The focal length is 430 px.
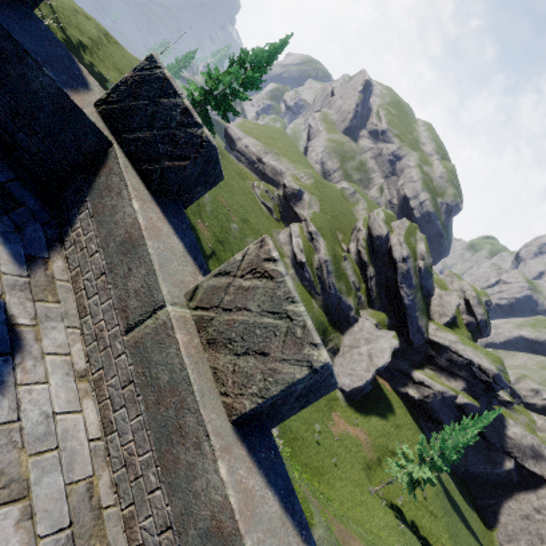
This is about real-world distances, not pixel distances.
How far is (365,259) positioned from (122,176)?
180ft

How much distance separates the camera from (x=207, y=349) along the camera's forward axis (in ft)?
13.7

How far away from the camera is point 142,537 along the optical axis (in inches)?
148

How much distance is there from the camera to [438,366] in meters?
56.6

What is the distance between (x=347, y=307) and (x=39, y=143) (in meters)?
52.3

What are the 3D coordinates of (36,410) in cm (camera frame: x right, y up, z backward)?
(-186, -106, -381)

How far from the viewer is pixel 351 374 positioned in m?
51.1

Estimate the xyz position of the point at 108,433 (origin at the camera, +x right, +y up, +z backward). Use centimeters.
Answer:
(-141, -137, -415)

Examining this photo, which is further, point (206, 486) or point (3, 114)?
point (3, 114)

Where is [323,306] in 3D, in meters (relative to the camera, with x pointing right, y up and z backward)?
(6.61, -3.89, -54.24)

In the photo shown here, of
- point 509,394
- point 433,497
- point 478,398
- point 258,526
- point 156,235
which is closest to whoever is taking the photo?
point 258,526

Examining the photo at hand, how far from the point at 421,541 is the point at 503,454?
27.2 metres

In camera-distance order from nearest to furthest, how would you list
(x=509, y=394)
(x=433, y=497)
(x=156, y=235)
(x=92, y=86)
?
(x=156, y=235), (x=92, y=86), (x=433, y=497), (x=509, y=394)

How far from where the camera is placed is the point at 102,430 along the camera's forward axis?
4191 mm

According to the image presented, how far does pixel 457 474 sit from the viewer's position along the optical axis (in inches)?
2338

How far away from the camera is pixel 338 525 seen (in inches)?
1152

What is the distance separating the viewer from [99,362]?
14.4 feet

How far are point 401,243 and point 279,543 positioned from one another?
2127 inches

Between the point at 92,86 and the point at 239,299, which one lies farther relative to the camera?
the point at 92,86

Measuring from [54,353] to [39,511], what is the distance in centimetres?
129

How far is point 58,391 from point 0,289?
1.06 m

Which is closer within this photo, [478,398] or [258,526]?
[258,526]

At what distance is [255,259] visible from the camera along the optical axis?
4.09m
